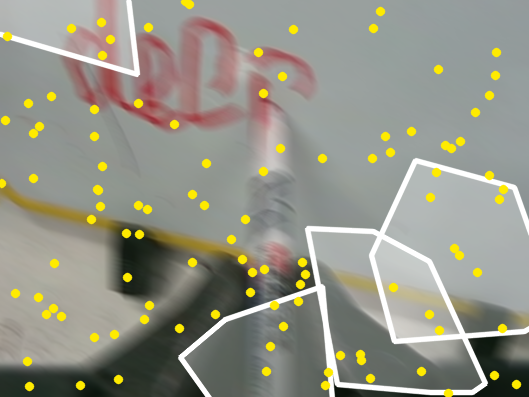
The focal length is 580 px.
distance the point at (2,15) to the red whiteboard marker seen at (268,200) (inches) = 5.2
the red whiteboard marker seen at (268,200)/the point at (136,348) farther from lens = red whiteboard marker seen at (268,200)
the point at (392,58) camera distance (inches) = 7.0
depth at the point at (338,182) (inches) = 8.1
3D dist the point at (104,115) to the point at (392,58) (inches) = 4.4
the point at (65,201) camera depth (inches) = 9.9
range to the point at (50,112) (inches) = 9.1
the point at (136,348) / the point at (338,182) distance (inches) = 5.2
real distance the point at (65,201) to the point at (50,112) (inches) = 1.6
